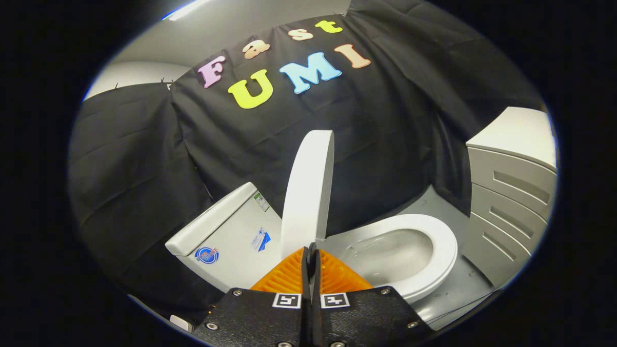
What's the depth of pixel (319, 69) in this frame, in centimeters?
100.7 centimeters
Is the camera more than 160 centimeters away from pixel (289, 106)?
No
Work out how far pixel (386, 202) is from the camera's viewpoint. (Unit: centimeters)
113.4 centimeters
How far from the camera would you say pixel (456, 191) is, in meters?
0.865 meters
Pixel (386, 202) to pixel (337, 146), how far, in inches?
23.5 inches
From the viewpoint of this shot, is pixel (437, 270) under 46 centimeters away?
Yes
